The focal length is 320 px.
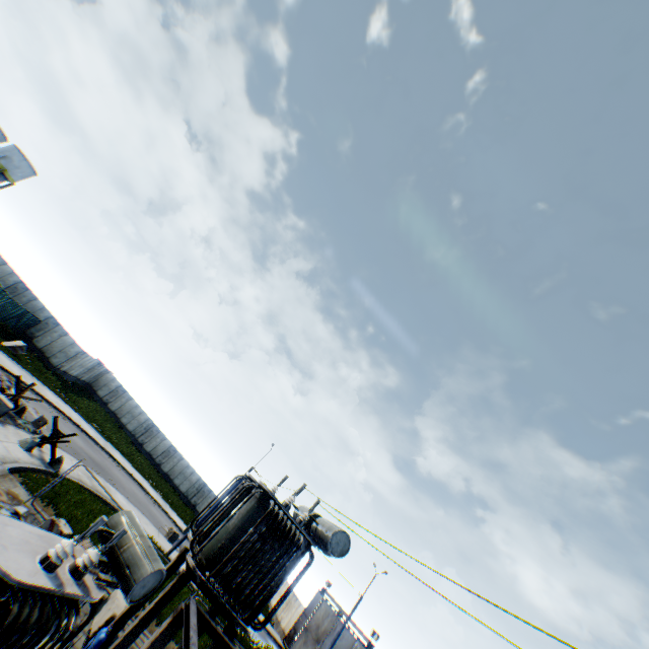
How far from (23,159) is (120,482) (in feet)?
149

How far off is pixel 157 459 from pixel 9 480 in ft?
115

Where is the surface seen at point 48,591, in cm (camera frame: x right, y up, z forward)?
(-455, -440, 534)

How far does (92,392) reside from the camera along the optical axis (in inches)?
1726

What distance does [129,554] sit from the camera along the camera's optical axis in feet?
23.0

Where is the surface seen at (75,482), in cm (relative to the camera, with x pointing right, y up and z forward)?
(-1409, -892, 1836)

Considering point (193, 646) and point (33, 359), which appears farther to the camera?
point (33, 359)

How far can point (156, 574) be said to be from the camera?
7.02m

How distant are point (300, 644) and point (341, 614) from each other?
5.18 metres

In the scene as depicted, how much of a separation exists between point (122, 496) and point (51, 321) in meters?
21.7

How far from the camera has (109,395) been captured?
146 feet

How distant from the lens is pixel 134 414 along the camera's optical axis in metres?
44.9

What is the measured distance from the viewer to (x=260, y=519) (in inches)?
383

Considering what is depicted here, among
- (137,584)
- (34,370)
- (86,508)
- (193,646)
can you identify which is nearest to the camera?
(193,646)

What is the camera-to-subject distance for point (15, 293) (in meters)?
33.8

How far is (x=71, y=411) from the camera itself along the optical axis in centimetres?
2877

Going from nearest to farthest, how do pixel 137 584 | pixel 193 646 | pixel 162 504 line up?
1. pixel 193 646
2. pixel 137 584
3. pixel 162 504

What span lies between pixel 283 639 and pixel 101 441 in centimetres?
2740

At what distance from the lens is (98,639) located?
8.50 m

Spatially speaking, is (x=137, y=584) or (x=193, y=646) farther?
(x=137, y=584)

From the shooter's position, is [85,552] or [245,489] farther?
[245,489]

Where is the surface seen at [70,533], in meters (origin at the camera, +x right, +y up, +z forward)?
(-9.41, -7.76, 12.02)

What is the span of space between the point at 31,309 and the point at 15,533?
3824 centimetres
